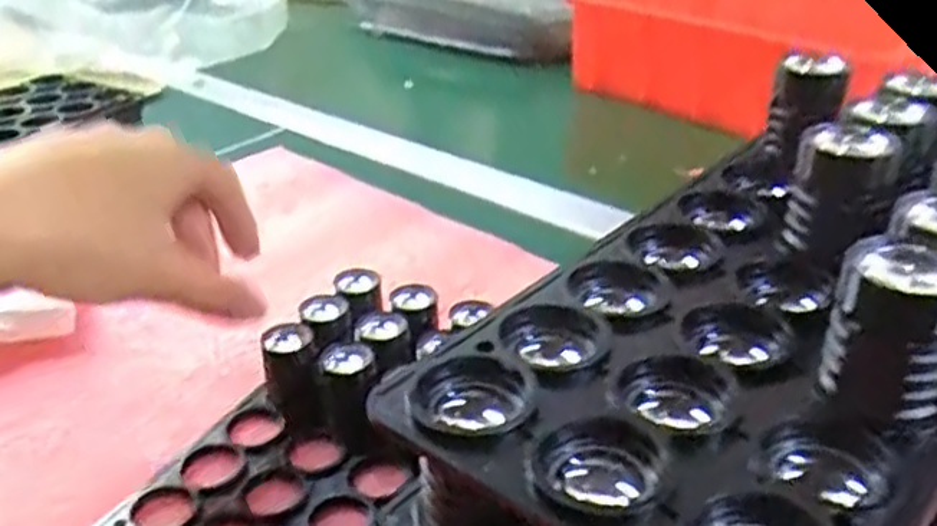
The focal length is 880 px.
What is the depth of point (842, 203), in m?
0.214
